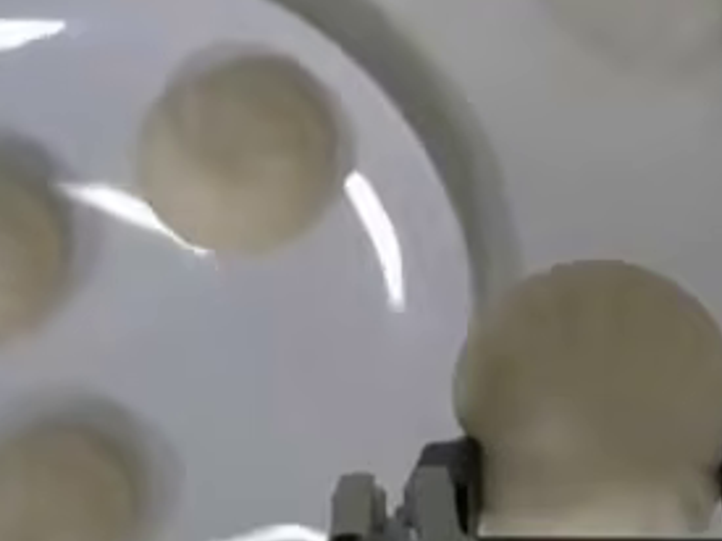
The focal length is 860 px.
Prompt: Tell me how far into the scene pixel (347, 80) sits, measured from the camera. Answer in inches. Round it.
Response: The distance between the lens and pixel (347, 80) is 16 in.

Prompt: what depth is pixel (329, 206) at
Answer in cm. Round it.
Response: Along the camera's viewing axis, pixel (329, 206) is 43 cm out.

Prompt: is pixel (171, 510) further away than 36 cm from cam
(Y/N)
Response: Y

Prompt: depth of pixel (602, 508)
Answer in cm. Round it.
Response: Pixel (602, 508) lies at roughly 21 cm from the camera.

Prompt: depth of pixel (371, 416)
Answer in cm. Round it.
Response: Pixel (371, 416) appears at a camera distance of 46 cm.

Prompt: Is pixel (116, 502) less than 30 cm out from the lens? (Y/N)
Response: N

